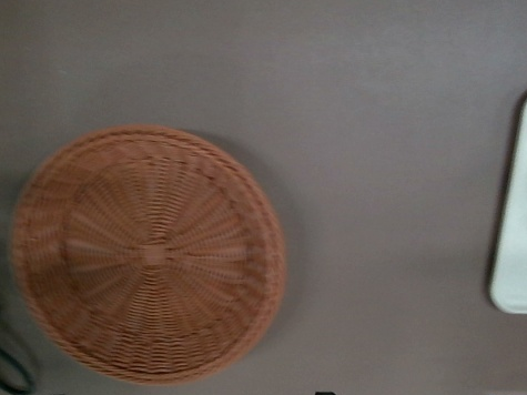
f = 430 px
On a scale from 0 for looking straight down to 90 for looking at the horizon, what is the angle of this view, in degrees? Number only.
11

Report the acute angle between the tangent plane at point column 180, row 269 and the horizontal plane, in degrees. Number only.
1

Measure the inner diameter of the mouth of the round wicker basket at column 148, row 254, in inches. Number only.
10.8

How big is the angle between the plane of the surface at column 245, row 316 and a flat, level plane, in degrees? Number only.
56

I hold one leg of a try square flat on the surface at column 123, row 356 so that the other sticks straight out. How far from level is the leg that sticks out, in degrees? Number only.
34

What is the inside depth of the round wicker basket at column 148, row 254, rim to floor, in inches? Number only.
1.6

